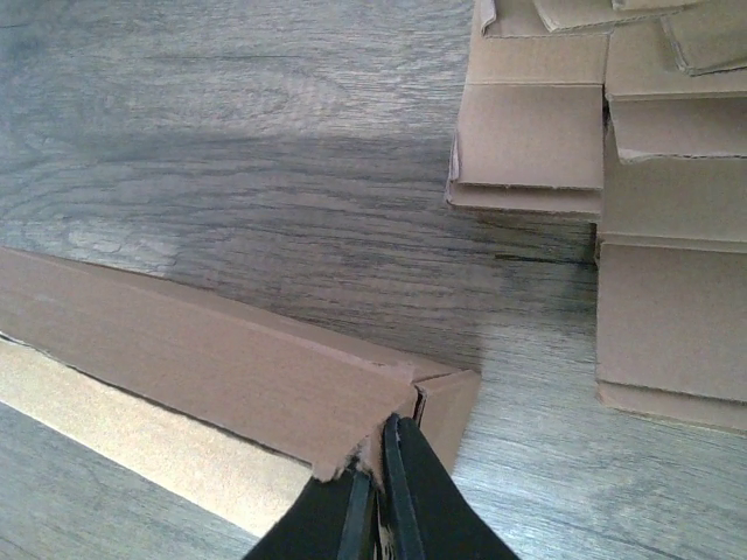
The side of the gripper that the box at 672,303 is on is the right.
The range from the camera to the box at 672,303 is 155 mm.
